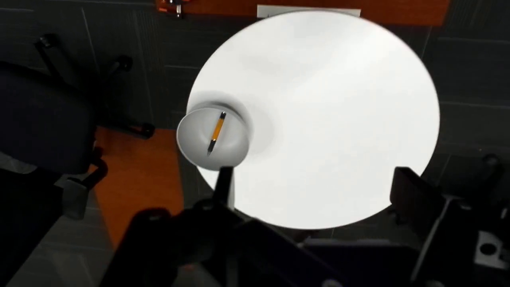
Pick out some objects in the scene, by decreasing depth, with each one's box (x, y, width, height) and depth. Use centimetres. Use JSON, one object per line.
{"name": "black office chair", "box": [34, 34, 121, 105], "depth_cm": 145.8}
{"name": "black office chair", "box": [0, 62, 107, 224], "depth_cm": 116.0}
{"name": "white bowl", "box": [177, 105, 72, 66], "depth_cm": 73.2}

